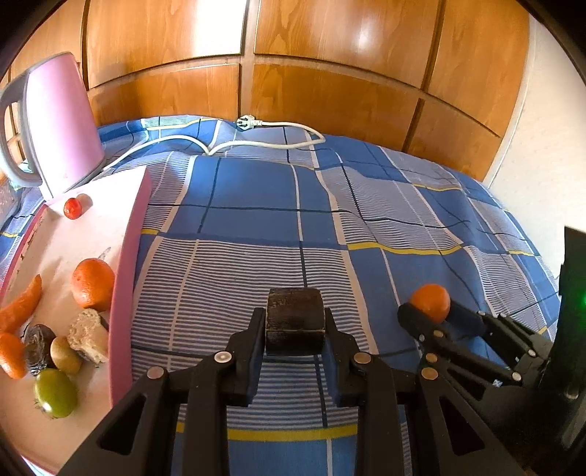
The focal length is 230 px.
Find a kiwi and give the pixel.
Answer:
(65, 354)

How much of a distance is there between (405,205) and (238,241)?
9.14 inches

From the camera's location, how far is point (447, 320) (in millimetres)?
151

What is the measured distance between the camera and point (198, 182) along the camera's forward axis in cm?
24.8

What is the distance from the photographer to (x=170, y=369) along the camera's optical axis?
0.11 metres

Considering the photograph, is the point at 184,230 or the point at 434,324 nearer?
the point at 434,324

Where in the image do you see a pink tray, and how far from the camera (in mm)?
(126, 278), 130 mm

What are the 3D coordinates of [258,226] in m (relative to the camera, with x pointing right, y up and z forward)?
(-0.031, 0.028, 0.215)

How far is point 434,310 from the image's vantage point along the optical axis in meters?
0.14

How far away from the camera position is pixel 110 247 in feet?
0.53

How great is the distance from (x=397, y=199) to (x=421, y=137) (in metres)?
0.31

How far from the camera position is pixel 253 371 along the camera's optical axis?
0.249 feet

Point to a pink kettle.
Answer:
(60, 124)

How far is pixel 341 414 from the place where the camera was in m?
0.11

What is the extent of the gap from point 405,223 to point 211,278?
229 mm

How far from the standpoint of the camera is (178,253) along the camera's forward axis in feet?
0.58

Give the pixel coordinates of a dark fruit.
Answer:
(38,344)

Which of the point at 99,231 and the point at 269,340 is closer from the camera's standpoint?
the point at 269,340

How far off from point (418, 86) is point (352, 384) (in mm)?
563

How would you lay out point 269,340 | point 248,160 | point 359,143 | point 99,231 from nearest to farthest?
point 269,340
point 99,231
point 248,160
point 359,143

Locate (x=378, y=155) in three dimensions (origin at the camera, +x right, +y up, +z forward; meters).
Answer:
(0.172, 0.194, 0.384)

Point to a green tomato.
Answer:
(55,393)

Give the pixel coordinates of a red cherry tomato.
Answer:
[72, 208]
